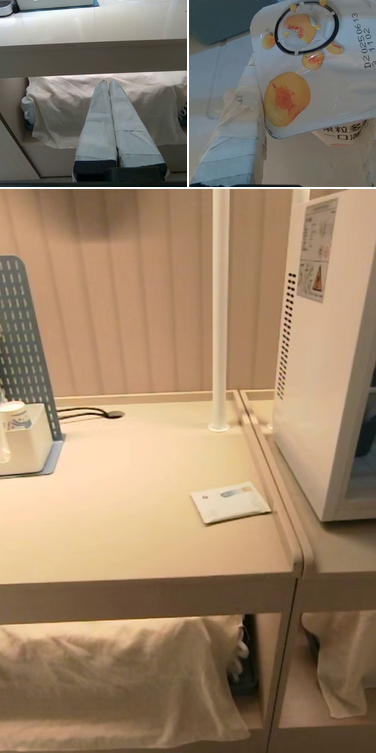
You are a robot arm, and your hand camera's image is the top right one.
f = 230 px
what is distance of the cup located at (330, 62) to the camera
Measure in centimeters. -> 9.3
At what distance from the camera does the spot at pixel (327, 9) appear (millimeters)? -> 99
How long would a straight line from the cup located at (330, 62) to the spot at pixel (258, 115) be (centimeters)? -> 3.6
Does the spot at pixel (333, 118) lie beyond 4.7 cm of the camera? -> yes
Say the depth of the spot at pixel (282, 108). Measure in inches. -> 3.8
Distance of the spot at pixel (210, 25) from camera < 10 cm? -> no
